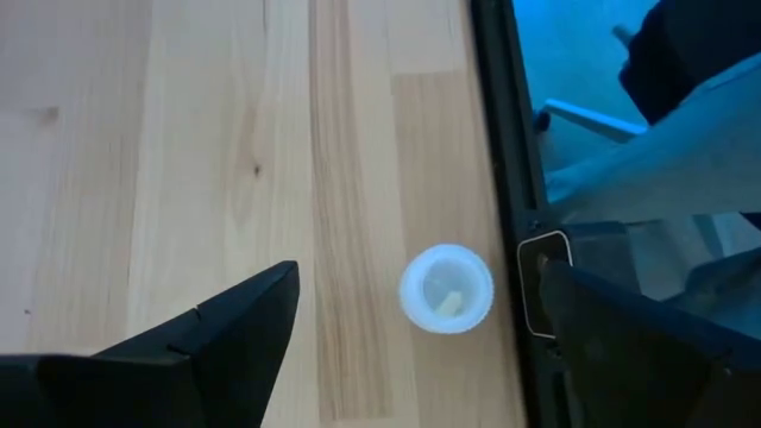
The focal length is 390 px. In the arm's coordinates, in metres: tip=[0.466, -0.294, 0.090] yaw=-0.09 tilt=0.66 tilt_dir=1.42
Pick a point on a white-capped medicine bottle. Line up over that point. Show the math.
White-capped medicine bottle: at (446, 289)
Where the gripper would land: (408, 297)
Offset right in the image ≈ 0.013 m
Offset up in the image ≈ 0.002 m
Image right, in the arm's axes = (cos(yaw), sin(yaw)) = (cos(-0.09), sin(-0.09)) = (0.996, -0.090)
Image up, in the arm's axes = (-sin(yaw), cos(yaw)) = (0.090, 0.996)
Move = offset right * image right + offset up * image up = 0.013 * (0.996, -0.090) + 0.002 * (0.090, 0.996) = (0.013, 0.001) m
New position = tip + move = (0.466, -0.294) + (0.013, 0.001) = (0.479, -0.293) m
Distance to move = sqrt(0.013^2 + 0.001^2) = 0.013 m
Already lined up (within 0.02 m)? 0.013 < 0.02, so yes
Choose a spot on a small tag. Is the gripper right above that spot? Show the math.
Small tag: at (532, 278)
Where the gripper would land: (408, 297)
Offset right in the image ≈ 0.059 m
Offset up in the image ≈ 0.011 m
Image right, in the arm's axes = (cos(yaw), sin(yaw)) = (cos(-0.09), sin(-0.09)) = (0.996, -0.090)
Image up, in the arm's axes = (-sin(yaw), cos(yaw)) = (0.090, 0.996)
Move = offset right * image right + offset up * image up = 0.059 * (0.996, -0.090) + 0.011 * (0.090, 0.996) = (0.060, 0.006) m
New position = tip + move = (0.466, -0.294) + (0.060, 0.006) = (0.526, -0.288) m
Distance to move = sqrt(0.060^2 + 0.006^2) = 0.060 m
Lined up (within 0.02 m)? 0.060 >= 0.02, so no
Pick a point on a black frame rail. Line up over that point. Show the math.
Black frame rail: at (505, 178)
Where the gripper would land: (408, 297)
Offset right in the image ≈ 0.060 m
Offset up in the image ≈ 0.070 m
Image right, in the arm's axes = (cos(yaw), sin(yaw)) = (cos(-0.09), sin(-0.09)) = (0.996, -0.090)
Image up, in the arm's axes = (-sin(yaw), cos(yaw)) = (0.090, 0.996)
Move = offset right * image right + offset up * image up = 0.060 * (0.996, -0.090) + 0.070 * (0.090, 0.996) = (0.066, 0.064) m
New position = tip + move = (0.466, -0.294) + (0.066, 0.064) = (0.532, -0.230) m
Distance to move = sqrt(0.066^2 + 0.064^2) = 0.092 m
Already lined up (within 0.02 m)? 0.092 >= 0.02, so no
